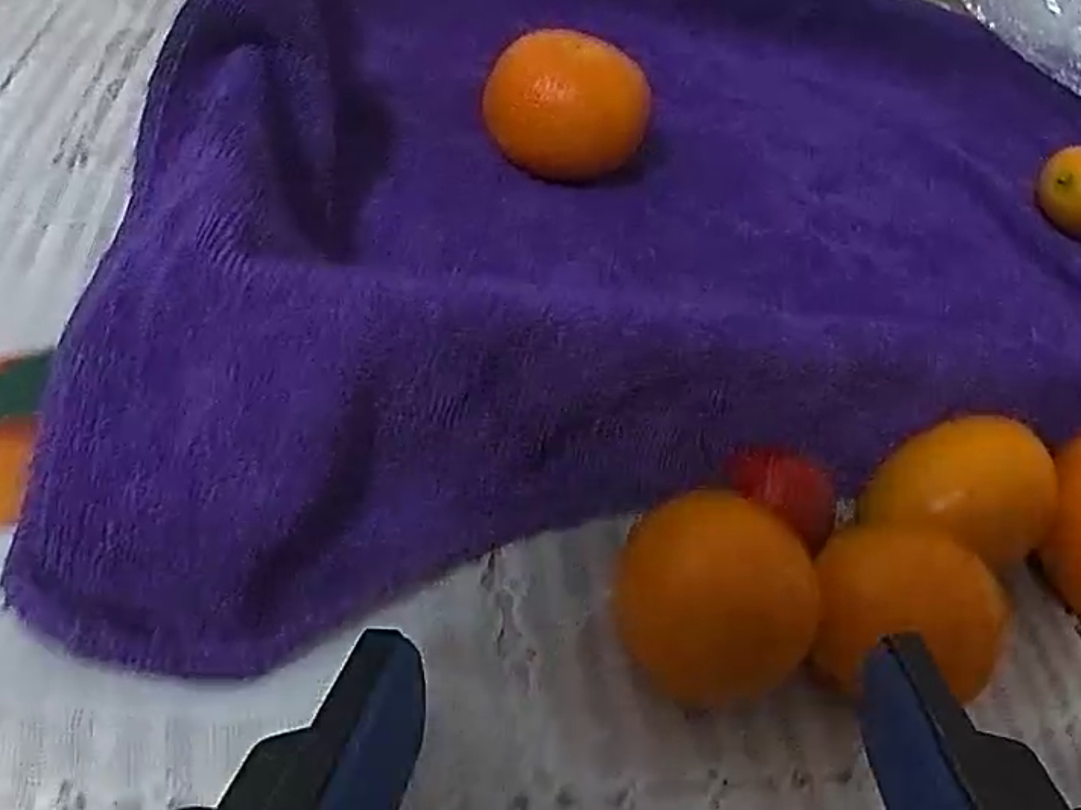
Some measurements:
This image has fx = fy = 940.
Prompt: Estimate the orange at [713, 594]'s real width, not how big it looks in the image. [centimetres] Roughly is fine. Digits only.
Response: 3

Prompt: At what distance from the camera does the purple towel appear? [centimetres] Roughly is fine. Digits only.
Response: 13

